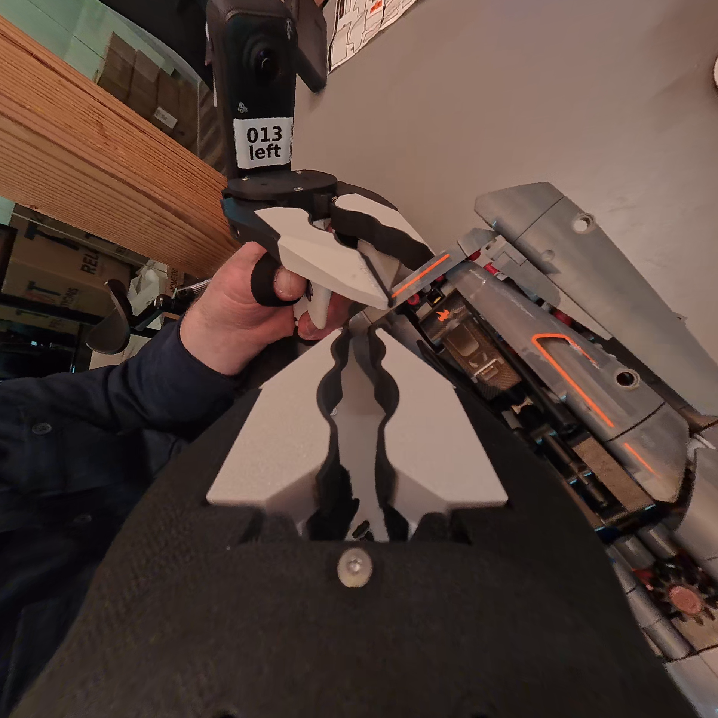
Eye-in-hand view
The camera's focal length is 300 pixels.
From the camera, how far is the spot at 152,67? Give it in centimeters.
300.0 centimeters
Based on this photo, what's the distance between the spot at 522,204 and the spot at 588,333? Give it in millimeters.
55 millimeters
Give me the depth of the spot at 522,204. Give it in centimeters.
11.7 centimeters
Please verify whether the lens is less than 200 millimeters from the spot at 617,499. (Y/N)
Y
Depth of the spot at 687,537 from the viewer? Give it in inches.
3.3 inches
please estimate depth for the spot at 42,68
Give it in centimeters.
43.7 centimeters
